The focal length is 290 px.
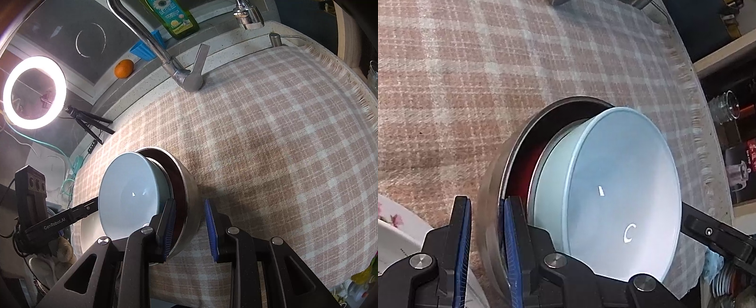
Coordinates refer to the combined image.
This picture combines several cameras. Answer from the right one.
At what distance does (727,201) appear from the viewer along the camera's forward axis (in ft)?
1.614

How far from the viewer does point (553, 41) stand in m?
0.280

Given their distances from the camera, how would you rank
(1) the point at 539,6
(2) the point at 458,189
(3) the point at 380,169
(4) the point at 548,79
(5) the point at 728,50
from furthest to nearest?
(5) the point at 728,50, (1) the point at 539,6, (4) the point at 548,79, (2) the point at 458,189, (3) the point at 380,169

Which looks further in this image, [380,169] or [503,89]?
[503,89]

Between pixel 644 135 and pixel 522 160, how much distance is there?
0.078 m

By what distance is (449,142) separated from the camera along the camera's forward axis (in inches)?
7.12

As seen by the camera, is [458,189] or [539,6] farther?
[539,6]

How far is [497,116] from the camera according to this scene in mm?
212

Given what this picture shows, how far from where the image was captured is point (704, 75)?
0.537 m

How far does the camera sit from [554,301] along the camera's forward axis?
7.2 centimetres

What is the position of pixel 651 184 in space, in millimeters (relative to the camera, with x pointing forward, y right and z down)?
(180, 55, 20)

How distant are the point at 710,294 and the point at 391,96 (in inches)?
22.28

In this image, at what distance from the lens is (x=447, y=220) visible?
6.61 inches

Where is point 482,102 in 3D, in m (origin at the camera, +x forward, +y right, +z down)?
(0.206, -0.062, -0.038)

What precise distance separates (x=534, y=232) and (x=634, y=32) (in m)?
0.393

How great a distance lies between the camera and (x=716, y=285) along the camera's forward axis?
445 millimetres

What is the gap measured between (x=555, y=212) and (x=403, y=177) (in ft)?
0.336
